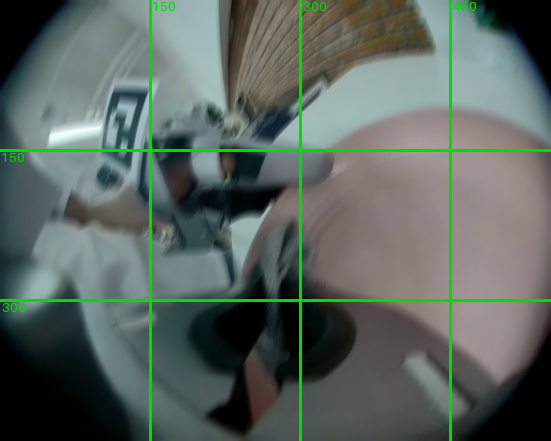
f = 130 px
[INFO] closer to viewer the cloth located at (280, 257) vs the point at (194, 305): point at (194, 305)
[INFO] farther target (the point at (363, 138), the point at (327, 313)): point at (363, 138)
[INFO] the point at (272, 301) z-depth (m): 0.091
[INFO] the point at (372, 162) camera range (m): 0.084
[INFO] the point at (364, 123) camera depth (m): 0.129
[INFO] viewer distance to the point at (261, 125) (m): 0.613
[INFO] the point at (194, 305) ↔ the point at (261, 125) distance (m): 0.772
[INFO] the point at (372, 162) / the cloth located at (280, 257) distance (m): 0.107
